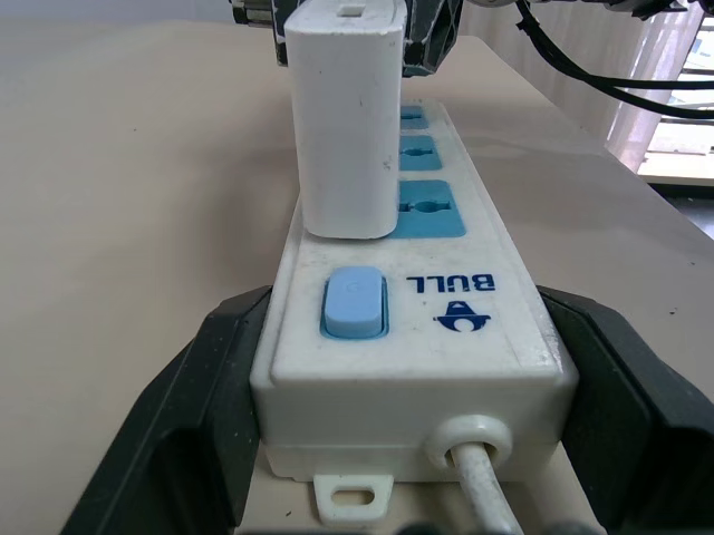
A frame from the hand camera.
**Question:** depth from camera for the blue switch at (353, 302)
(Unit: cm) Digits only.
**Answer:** 8.4

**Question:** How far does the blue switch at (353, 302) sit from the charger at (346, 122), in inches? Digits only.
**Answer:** 1.4

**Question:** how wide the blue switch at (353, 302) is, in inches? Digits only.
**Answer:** 0.5

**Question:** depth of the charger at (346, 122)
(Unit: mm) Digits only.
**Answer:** 86

